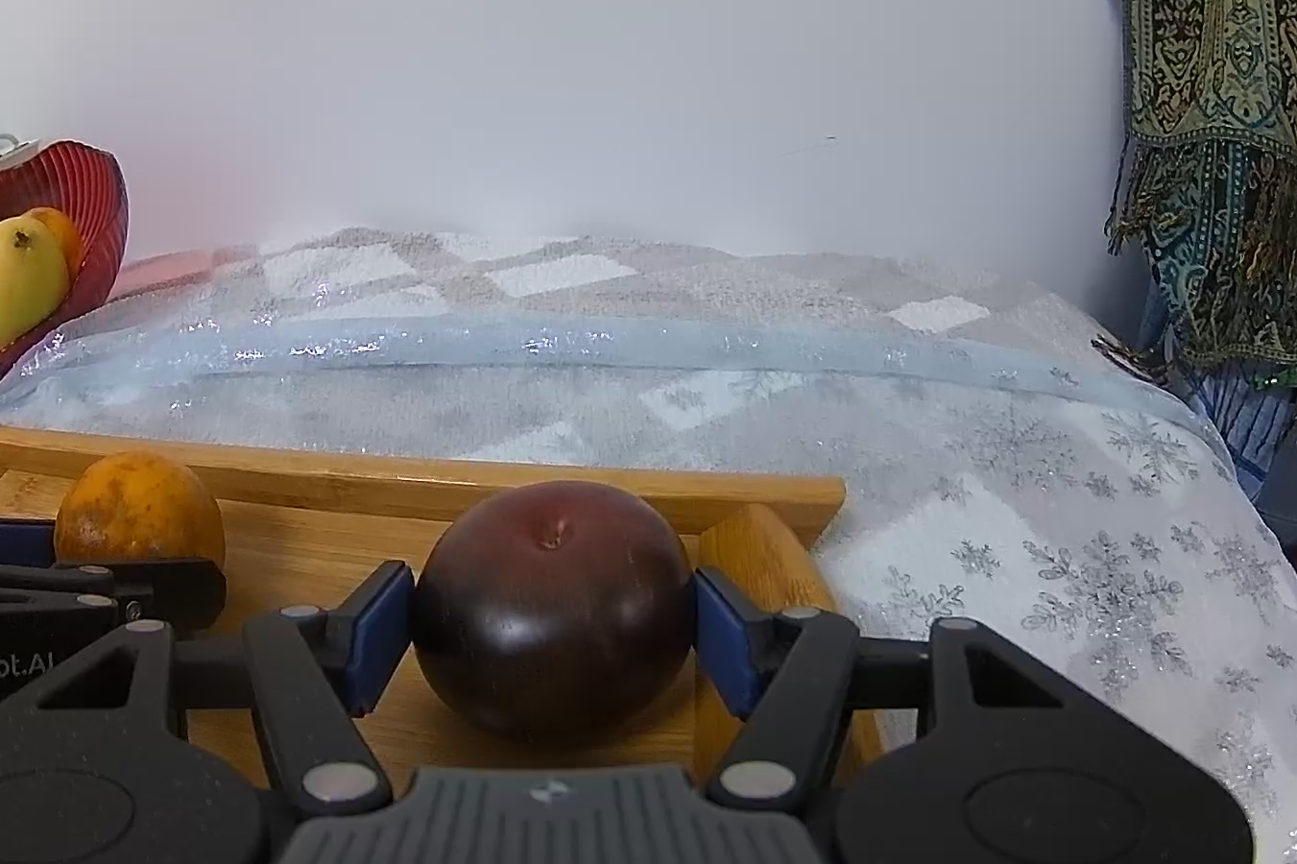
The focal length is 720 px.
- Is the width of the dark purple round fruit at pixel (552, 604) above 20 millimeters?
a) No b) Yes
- b
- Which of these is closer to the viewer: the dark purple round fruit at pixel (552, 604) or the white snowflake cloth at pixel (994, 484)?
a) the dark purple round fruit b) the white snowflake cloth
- a
